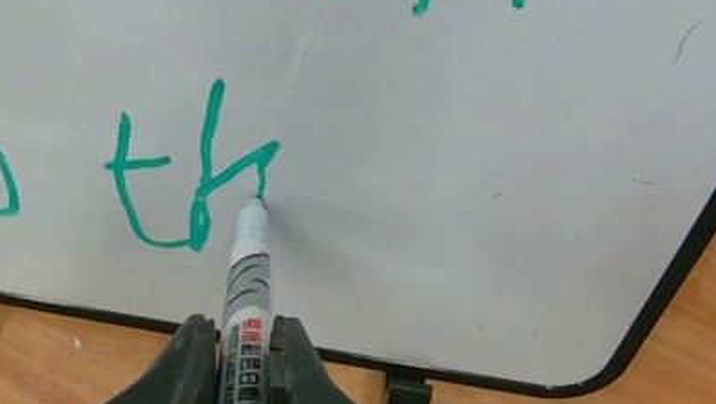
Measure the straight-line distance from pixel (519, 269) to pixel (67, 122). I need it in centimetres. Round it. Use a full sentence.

The segment joining pixel (519, 269) and pixel (67, 122) has a length of 13cm.

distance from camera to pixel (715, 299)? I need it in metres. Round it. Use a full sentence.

Pixel (715, 299) lies at roughly 0.29m from the camera.

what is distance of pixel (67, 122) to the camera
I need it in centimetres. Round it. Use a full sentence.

In camera coordinates, pixel (67, 122) has a depth of 20cm.

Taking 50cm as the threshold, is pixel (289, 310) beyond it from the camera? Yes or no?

no

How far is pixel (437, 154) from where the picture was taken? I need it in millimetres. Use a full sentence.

In this image, the depth of pixel (437, 154) is roughly 197mm.

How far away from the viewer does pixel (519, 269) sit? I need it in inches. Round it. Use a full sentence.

The range from the camera to pixel (519, 269) is 9in.

